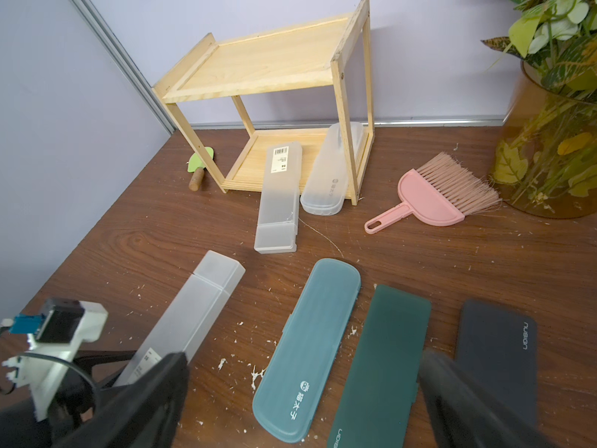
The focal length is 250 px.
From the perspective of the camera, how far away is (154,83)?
73.1cm

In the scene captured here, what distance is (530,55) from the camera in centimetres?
28.0

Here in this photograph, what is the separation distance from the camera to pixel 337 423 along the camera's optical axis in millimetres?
276

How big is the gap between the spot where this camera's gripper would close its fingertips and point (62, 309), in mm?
263

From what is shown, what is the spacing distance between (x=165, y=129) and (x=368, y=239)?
79.6 cm

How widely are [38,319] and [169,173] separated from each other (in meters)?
0.57

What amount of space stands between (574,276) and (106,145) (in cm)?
100.6

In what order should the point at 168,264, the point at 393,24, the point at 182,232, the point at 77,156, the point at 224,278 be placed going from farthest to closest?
1. the point at 77,156
2. the point at 182,232
3. the point at 168,264
4. the point at 393,24
5. the point at 224,278

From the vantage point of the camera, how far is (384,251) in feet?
1.31

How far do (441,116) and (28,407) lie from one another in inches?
28.76

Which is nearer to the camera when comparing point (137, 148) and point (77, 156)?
point (77, 156)

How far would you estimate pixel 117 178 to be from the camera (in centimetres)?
73.8

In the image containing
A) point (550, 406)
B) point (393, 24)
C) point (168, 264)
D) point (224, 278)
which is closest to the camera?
point (550, 406)

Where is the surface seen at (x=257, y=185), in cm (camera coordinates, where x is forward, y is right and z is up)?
(53.2, -8.6, 7.6)

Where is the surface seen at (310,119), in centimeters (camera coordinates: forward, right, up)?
(64.0, 3.3, 24.7)

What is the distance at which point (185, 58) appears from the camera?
423 millimetres

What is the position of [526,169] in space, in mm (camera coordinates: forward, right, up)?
(344, 307, 68)

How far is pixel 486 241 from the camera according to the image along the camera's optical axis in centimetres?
36.7

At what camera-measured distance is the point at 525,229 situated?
0.36 meters

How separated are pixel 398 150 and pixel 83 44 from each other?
813 millimetres

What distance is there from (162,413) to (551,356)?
1.259 ft

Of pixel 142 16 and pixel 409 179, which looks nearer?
pixel 409 179

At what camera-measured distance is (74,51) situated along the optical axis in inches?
24.22

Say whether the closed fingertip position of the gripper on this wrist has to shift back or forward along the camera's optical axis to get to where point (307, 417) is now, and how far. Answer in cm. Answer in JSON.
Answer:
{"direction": "forward", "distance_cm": 19.5}

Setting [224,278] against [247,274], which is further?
[247,274]

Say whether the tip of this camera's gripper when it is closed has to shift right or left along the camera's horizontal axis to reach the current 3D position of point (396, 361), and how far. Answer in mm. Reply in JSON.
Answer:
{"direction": "right", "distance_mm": 115}

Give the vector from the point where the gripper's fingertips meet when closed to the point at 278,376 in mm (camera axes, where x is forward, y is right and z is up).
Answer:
(227, -25, -132)
